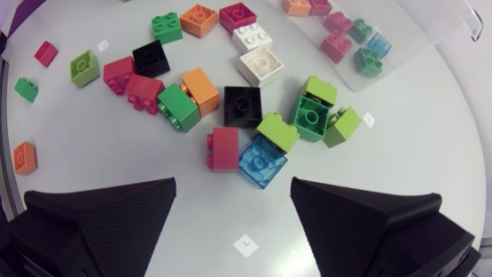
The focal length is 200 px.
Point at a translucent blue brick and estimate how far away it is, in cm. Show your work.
Position in the image: (262, 160)
Edges: (245, 148), (276, 174)
Apparent span = √((276 - 245)² + (174 - 148)²) = 40 px
Real span ≈ 3.2 cm
Depth = focal length × real span / apparent span = 200 × 3.2 / 40 = 16.0 cm
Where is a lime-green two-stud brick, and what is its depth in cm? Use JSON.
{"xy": [345, 120], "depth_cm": 16.5}
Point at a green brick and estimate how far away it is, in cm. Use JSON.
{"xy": [85, 70], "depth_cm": 16.7}
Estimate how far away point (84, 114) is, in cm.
17.7
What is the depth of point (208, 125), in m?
0.185
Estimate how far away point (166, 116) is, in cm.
17.0
